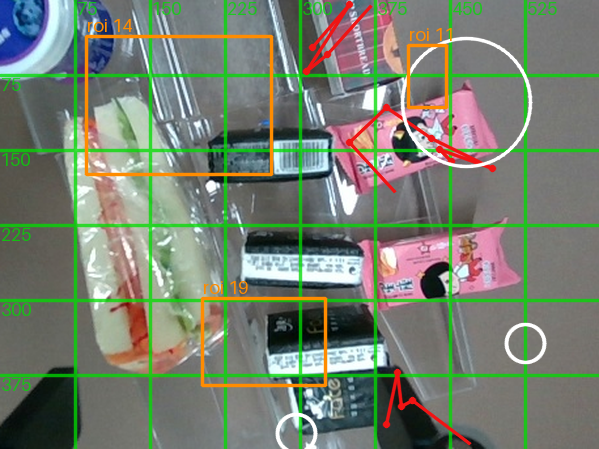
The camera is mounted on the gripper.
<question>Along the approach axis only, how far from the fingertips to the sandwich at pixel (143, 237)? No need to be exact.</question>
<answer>roughly 7 centimetres</answer>
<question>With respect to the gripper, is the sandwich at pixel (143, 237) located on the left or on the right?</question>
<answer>left</answer>
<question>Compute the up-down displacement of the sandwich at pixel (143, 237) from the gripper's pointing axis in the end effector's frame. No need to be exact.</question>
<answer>3 centimetres up</answer>
